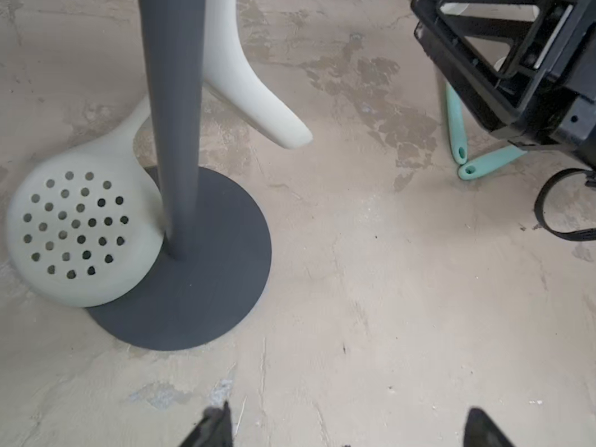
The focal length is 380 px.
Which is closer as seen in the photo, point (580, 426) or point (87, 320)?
point (87, 320)

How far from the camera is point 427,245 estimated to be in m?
0.362

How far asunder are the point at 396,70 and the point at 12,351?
0.425 meters

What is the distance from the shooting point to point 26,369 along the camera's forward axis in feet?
0.858

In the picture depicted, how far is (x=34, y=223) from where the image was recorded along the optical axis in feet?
0.871

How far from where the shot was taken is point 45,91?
1.081 ft

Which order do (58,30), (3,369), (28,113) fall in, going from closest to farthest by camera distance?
(3,369) < (28,113) < (58,30)

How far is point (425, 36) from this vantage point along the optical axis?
0.603 ft

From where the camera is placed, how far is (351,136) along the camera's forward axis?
1.270 feet

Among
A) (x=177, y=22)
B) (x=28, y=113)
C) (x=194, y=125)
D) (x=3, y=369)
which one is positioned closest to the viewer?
(x=177, y=22)

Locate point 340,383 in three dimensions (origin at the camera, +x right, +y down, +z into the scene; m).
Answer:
(0.035, 0.117, 0.297)

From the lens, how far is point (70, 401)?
260 millimetres

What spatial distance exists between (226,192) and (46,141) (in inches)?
5.35

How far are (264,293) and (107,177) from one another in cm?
13.4

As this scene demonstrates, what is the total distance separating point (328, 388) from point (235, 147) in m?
0.207

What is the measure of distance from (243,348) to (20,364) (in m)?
0.134

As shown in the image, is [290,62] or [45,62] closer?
[45,62]

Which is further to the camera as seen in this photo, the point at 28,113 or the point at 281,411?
the point at 28,113

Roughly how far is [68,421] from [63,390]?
1.8cm

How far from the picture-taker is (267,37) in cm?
40.7

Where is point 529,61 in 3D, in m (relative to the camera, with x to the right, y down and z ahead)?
(0.107, -0.070, 0.158)

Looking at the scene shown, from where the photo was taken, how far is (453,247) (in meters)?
0.369

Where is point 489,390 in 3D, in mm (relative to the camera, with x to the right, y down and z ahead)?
(173, 140, 322)
